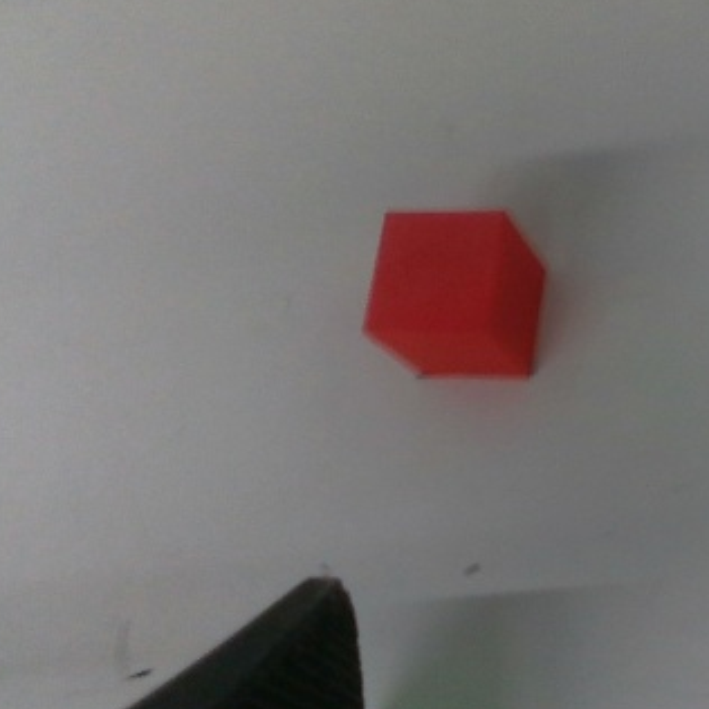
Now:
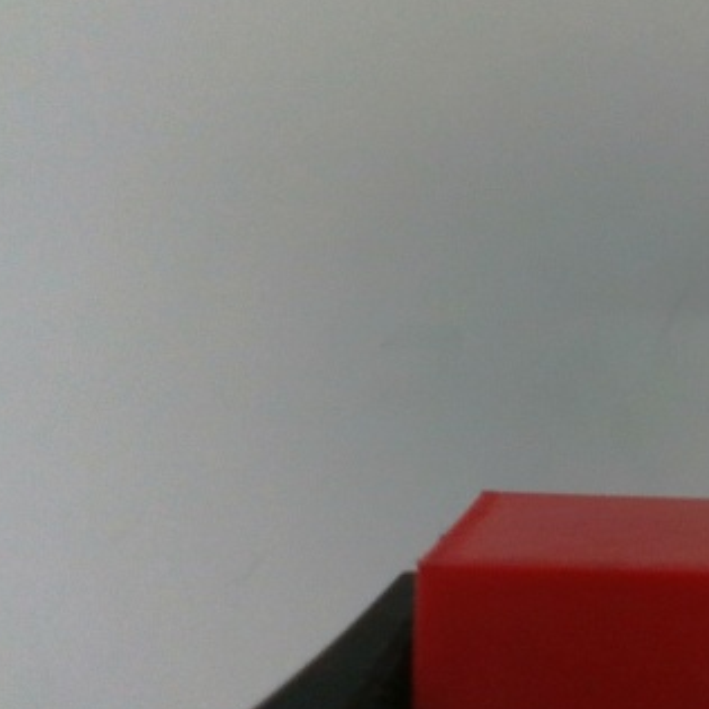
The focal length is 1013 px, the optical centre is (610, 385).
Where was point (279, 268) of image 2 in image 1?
[233, 251]
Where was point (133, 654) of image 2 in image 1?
[149, 451]
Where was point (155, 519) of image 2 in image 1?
[166, 381]
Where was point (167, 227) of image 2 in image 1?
[183, 239]
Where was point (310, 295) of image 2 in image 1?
[247, 262]
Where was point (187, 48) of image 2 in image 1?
[199, 154]
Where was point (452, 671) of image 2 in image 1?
moved
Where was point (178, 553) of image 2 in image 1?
[175, 397]
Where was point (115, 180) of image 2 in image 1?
[161, 220]
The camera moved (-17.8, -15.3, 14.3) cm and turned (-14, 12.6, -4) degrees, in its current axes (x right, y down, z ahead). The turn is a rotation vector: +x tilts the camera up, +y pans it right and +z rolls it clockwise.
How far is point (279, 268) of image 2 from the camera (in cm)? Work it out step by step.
Match in image 1: (233, 251)
Lens distortion: small
With the camera's turn undone = (233, 251) rotated by (14, -12.6, 4) degrees = (-68, -91)
Shift in y = -91 - 268 = -359 px
Pixels from centre = -91 - 385 = -476 px
Depth = (focal length * move down - pixels from centre * move ahead) / shift = (1013 * (-15.3) - (-476) * 14.3) / (-359) = (-15498.9 - (-6806.8)) / (-359) = -8692.1 / (-359) = 24.2 cm
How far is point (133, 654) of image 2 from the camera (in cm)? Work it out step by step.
Match in image 1: (149, 451)
Lens distortion: small
With the camera's turn undone = (149, 451) rotated by (14, -12.6, 4) degrees = (-164, 145)
Shift in y = 145 - 654 = -509 px
Pixels from centre = 145 - 385 = -240 px
Depth = (focal length * move down - pixels from centre * move ahead) / shift = (1013 * (-15.3) - (-240) * 14.3) / (-509) = (-15498.9 - (-3432)) / (-509) = -12066.9 / (-509) = 23.7 cm
